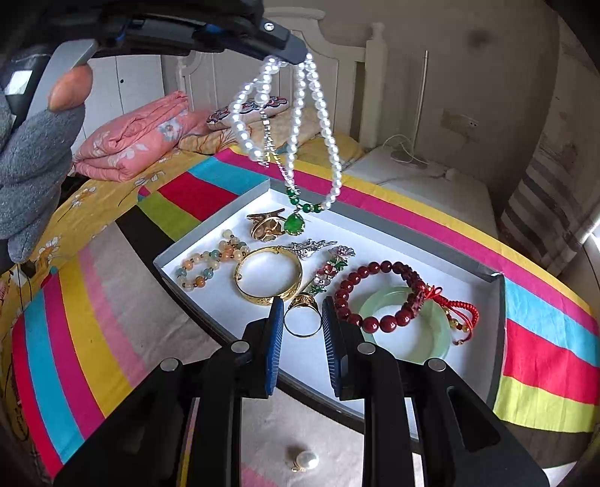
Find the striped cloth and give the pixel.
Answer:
(544, 337)

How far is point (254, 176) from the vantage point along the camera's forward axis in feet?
1.146

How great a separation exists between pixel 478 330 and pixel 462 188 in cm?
70.1

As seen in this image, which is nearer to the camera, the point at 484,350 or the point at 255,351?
the point at 255,351

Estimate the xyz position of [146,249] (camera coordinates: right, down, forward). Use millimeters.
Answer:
(-187, 2, 232)

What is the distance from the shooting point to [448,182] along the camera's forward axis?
673 millimetres

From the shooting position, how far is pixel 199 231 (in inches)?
8.38

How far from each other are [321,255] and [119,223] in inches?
11.92

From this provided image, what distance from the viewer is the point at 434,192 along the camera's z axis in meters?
0.619

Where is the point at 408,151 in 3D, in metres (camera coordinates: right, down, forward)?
(0.433, -0.388, 0.807)

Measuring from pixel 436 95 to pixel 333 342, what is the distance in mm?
996

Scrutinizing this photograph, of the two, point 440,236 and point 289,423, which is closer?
point 289,423

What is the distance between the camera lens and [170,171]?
765 mm

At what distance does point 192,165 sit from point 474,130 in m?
1.130

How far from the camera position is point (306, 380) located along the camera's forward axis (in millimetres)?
142

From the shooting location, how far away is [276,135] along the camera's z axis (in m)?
0.776

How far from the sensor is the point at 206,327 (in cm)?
17.0

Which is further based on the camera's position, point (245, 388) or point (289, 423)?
point (289, 423)
